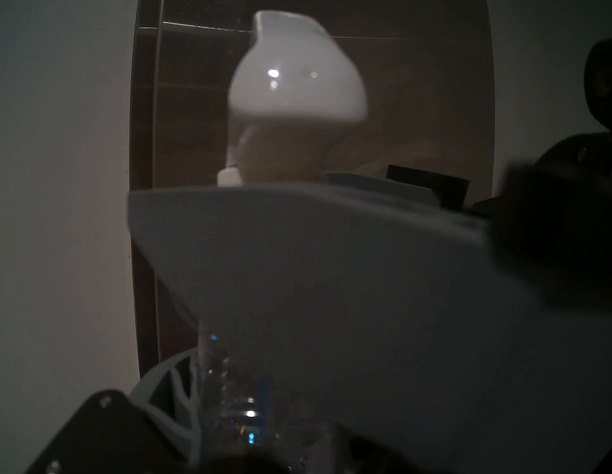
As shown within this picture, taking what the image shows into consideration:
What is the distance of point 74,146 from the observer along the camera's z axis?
0.642 ft

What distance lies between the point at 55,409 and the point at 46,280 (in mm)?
111

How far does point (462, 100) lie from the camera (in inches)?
10.84

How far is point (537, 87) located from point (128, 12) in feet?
1.733

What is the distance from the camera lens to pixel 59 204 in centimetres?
19.4

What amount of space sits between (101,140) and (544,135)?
56.1 cm

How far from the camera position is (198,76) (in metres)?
0.182

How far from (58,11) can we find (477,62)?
360 millimetres

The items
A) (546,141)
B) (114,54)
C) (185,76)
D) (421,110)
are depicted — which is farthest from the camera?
(546,141)

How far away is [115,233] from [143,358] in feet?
0.340

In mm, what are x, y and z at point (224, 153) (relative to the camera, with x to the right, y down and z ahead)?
(-51, -54, 193)

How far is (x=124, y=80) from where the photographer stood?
206 mm

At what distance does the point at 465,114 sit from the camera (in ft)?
0.913

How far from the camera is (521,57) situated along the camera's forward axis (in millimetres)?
403

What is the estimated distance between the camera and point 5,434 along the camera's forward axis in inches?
7.01

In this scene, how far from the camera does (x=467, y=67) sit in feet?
0.905

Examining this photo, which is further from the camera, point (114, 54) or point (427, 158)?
point (427, 158)

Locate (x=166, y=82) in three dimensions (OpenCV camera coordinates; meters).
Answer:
(-0.082, -0.095, 0.174)

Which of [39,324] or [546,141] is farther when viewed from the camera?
[546,141]

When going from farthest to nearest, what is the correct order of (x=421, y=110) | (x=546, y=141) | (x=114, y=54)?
(x=546, y=141)
(x=421, y=110)
(x=114, y=54)

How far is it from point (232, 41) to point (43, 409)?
31.4 centimetres

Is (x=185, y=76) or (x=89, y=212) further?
(x=89, y=212)

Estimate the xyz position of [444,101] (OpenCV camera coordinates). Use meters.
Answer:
(0.120, -0.117, 0.266)
